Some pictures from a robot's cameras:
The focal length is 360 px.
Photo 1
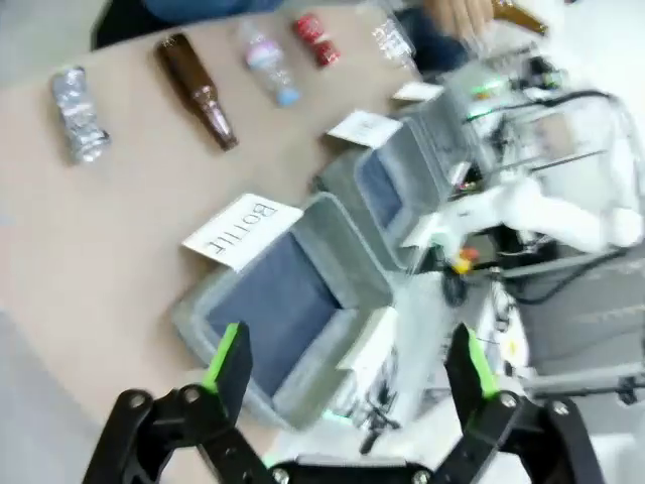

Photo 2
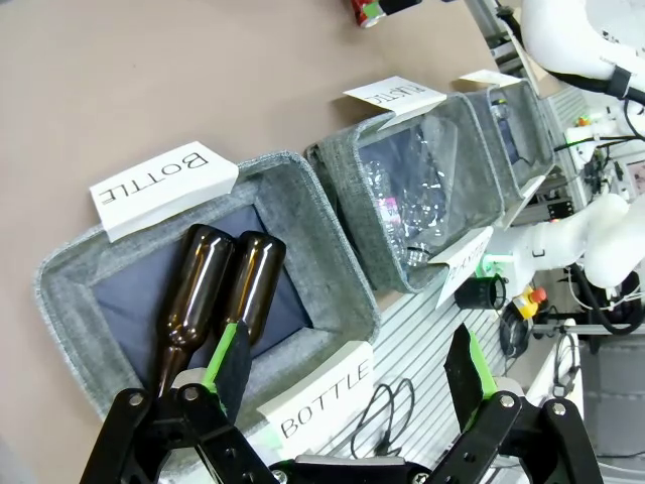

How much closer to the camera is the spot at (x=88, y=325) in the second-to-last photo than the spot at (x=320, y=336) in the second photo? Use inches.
3.9 in
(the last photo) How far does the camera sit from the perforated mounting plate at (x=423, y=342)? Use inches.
29.2 in
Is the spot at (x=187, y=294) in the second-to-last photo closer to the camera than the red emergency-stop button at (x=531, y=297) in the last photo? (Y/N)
Y
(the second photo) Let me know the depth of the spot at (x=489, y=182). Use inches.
22.1 in
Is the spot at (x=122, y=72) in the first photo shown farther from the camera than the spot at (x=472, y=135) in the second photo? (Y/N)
N
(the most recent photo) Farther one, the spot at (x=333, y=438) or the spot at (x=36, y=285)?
The spot at (x=333, y=438)
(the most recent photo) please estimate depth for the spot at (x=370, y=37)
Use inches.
21.9 in
